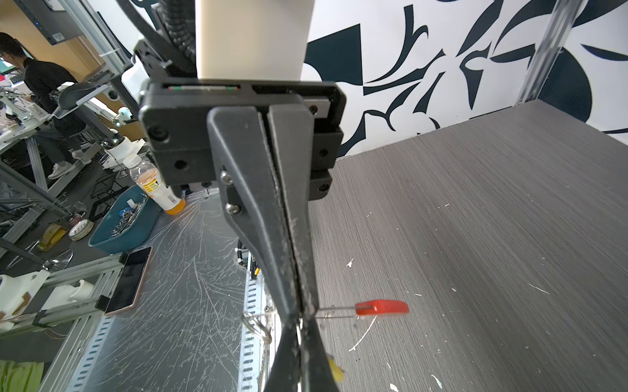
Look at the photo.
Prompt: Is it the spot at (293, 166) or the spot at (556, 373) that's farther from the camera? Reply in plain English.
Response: The spot at (556, 373), I'd say.

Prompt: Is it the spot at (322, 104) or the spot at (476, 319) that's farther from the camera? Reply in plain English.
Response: The spot at (476, 319), I'd say.

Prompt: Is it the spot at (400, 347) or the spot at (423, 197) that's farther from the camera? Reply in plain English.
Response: The spot at (423, 197), I'd say.

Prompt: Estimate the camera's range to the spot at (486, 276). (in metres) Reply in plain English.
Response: 0.374 metres from the camera.

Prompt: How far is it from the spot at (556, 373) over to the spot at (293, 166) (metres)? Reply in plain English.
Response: Around 0.447 metres, point to point.

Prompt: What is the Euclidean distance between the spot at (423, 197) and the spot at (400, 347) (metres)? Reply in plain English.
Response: About 0.304 metres, straight-line.

